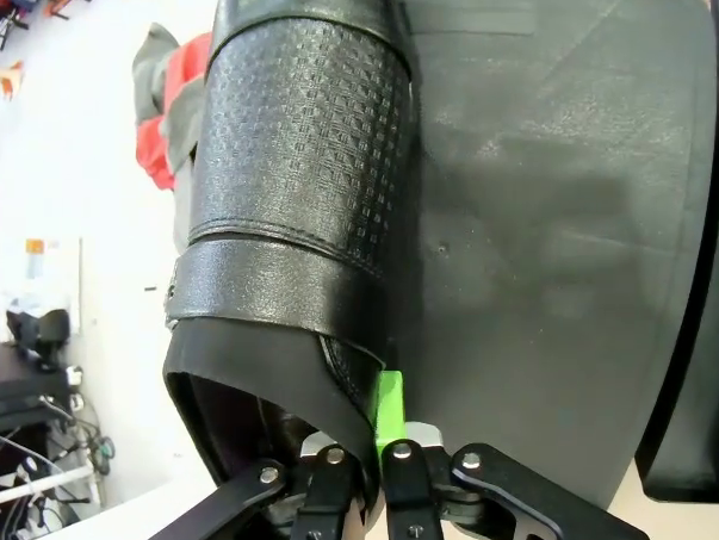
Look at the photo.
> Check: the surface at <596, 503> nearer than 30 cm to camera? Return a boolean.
true
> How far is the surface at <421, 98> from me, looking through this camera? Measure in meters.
0.166
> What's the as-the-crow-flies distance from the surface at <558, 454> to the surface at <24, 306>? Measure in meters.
2.857
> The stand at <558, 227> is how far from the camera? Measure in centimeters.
15.7
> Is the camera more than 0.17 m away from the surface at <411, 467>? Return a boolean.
false
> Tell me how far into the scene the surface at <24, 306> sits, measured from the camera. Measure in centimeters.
207.0
